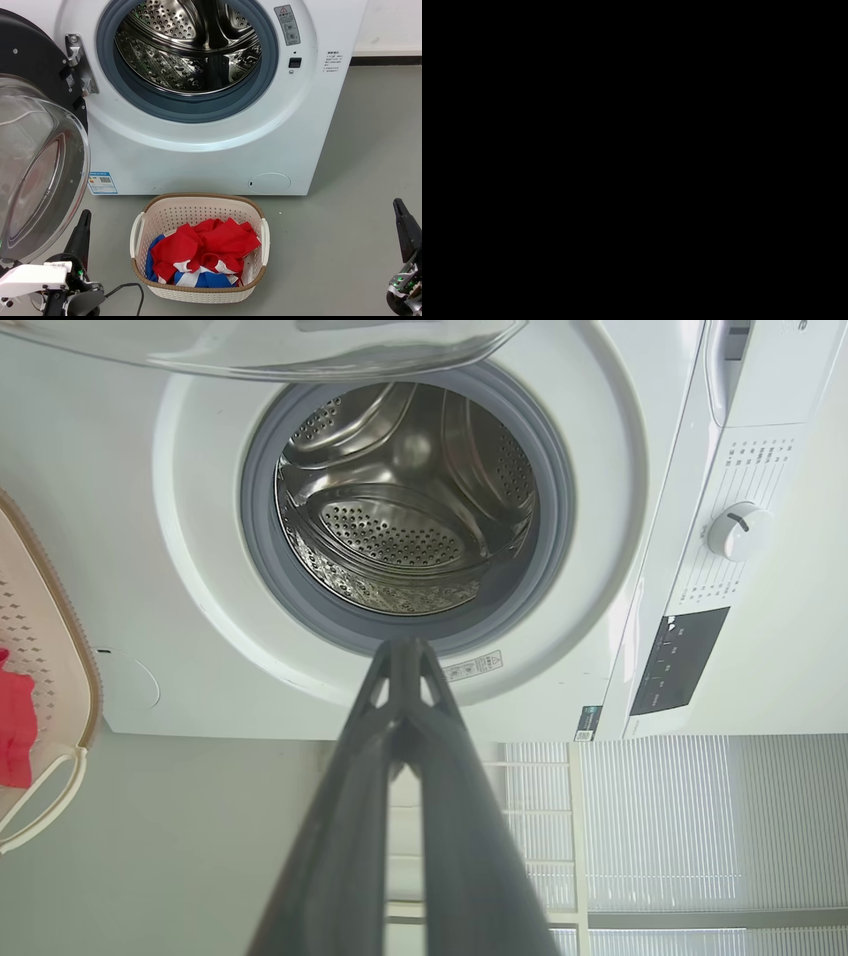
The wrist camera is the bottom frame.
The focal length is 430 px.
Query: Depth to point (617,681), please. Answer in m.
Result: Maybe 0.555 m.
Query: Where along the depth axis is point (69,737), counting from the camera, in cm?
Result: It's roughly 43.7 cm from the lens.
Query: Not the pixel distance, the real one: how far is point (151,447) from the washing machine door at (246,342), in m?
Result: approx 0.134 m
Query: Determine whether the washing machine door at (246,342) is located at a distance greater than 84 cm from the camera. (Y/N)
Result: N
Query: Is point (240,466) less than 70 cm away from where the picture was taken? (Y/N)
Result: Y
